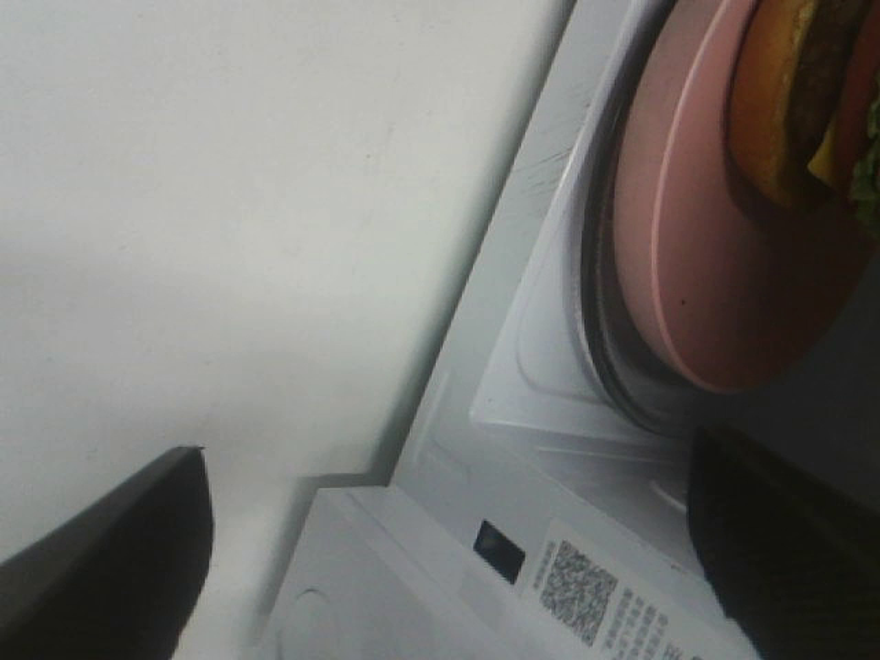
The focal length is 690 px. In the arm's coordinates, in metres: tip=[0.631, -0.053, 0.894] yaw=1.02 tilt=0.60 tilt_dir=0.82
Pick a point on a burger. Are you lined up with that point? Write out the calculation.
Burger: at (805, 96)
Where the gripper would land if it went straight down: (191, 233)
Error right in the picture ≈ 0.221 m
Error up in the picture ≈ 0.034 m
Picture right, in the arm's axes = (cos(yaw), sin(yaw)) = (cos(1.02), sin(1.02)) = (0.523, 0.852)
Picture up, in the arm's axes = (-sin(yaw), cos(yaw)) = (-0.852, 0.523)
Move = error right * picture right + error up * picture up = 0.221 * (0.523, 0.852) + 0.034 * (-0.852, 0.523) = (0.087, 0.206) m
Goal = tip + move = (0.631, -0.053) + (0.087, 0.206) = (0.718, 0.153) m
Length of the move = sqrt(0.087^2 + 0.206^2) = 0.224 m
Lined up (within 0.02 m)? 0.224 >= 0.02, so no
